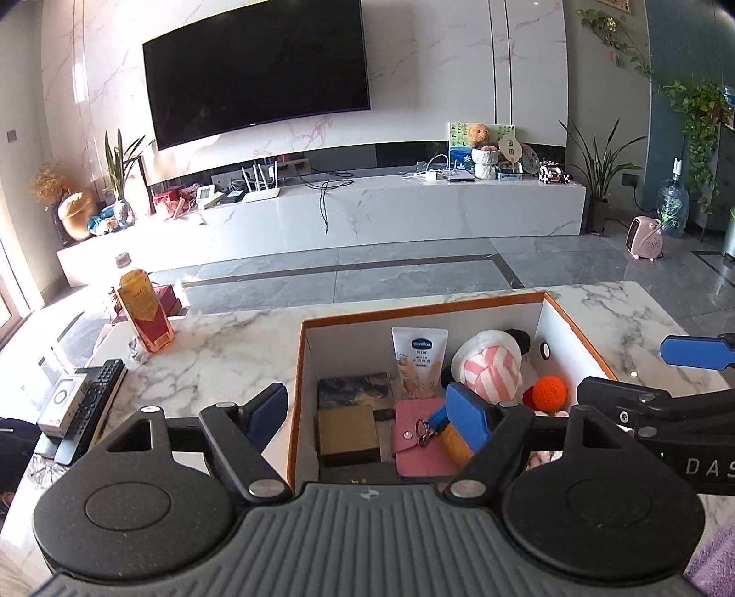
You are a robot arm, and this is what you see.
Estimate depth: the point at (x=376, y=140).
1.68 m
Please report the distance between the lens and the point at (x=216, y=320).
0.59 m
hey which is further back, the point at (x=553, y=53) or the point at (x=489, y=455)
the point at (x=553, y=53)
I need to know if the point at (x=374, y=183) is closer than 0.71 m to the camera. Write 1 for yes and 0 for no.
0
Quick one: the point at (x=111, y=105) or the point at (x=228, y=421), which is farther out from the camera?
the point at (x=111, y=105)
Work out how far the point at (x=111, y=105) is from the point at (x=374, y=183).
1.75 m
